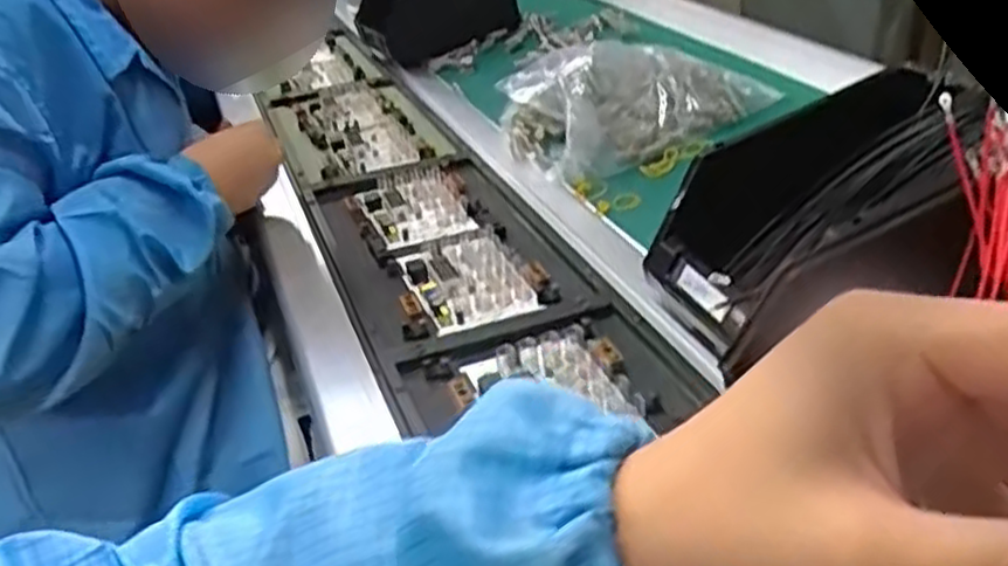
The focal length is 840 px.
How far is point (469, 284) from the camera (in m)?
0.708
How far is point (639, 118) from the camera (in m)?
0.875
